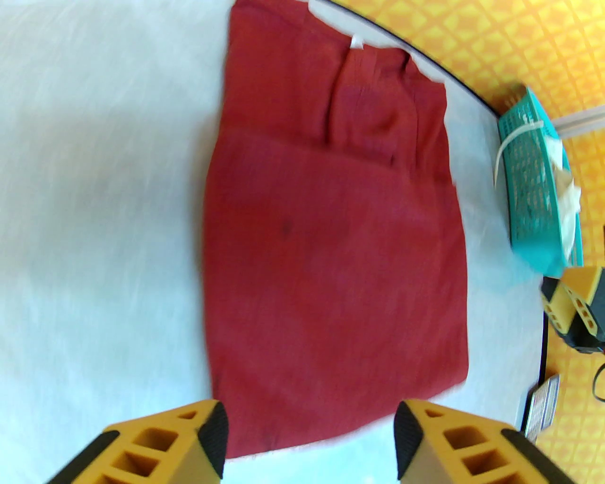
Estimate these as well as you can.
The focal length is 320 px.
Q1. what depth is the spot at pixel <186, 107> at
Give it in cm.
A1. about 20.0 cm

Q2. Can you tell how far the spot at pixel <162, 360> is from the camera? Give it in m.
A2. about 0.174 m

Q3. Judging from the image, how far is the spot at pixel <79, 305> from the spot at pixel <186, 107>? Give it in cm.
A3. about 15.4 cm

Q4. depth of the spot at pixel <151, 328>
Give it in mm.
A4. about 174 mm

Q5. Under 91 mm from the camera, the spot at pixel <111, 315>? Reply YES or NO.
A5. NO

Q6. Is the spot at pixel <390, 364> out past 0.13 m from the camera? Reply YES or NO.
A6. YES

